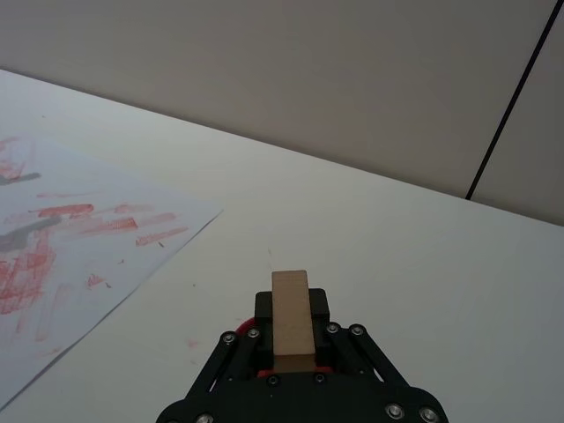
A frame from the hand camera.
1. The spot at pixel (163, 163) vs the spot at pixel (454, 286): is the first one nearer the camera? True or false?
false
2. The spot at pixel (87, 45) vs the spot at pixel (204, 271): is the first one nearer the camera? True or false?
false
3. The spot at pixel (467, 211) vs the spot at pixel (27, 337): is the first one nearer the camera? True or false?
false
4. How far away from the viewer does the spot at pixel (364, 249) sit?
30.0 cm
